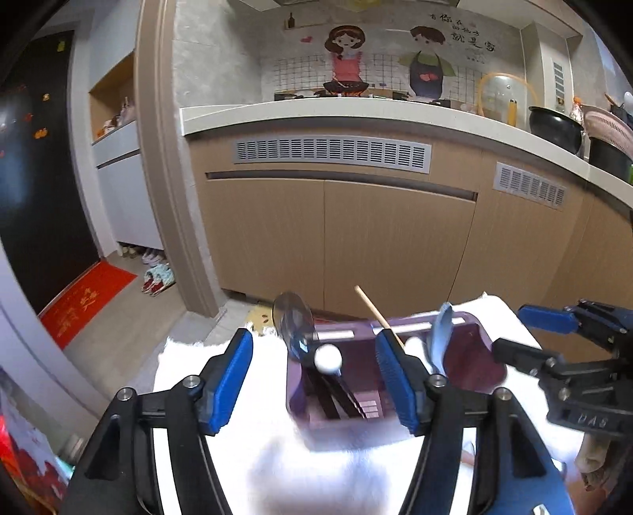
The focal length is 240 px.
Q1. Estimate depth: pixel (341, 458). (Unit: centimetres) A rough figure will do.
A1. 19 cm

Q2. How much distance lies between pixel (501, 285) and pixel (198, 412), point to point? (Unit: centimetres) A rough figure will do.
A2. 89 cm

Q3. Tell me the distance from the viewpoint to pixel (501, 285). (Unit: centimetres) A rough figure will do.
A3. 65 cm

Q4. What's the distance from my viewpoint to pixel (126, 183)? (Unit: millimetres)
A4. 1142 mm

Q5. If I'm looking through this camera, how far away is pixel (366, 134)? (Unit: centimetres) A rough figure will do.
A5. 56 cm

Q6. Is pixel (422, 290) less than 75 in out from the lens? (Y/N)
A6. Y

